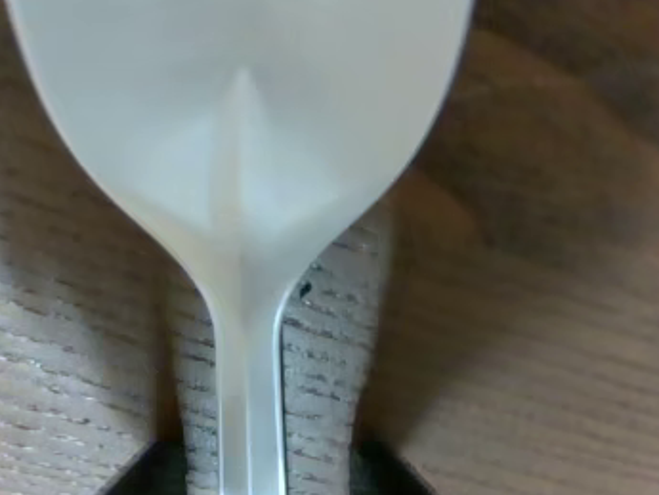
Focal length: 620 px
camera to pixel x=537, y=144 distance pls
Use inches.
~2.9 in
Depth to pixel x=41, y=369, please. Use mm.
~83 mm
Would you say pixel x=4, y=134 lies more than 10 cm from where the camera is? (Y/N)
N
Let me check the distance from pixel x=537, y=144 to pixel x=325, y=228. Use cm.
~2.6 cm
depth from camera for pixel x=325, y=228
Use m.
~0.068 m
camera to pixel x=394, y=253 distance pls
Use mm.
~79 mm
